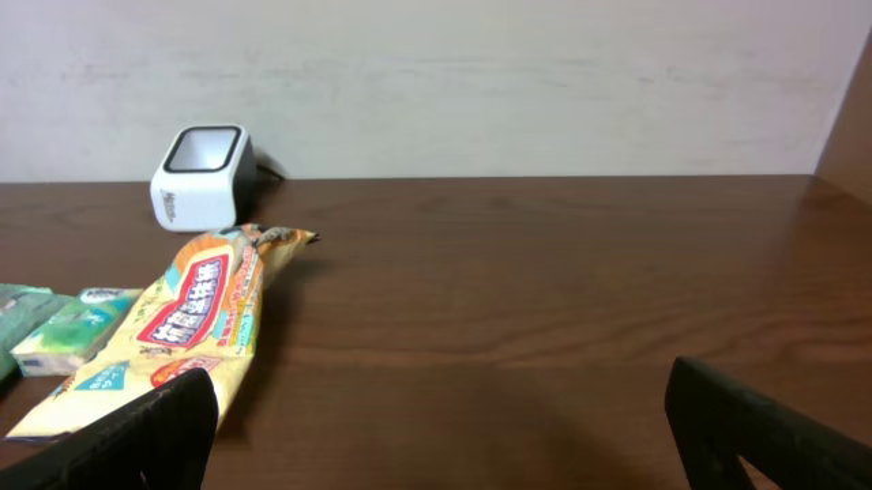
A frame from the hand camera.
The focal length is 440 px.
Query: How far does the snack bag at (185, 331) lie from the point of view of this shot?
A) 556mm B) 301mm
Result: B
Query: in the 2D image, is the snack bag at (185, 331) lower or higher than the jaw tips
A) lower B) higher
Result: B
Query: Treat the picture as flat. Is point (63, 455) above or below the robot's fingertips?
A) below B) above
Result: A
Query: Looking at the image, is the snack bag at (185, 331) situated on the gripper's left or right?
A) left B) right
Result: A
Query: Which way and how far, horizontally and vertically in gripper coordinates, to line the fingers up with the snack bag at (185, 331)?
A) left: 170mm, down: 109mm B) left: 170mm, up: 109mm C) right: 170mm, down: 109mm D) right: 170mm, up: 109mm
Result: A
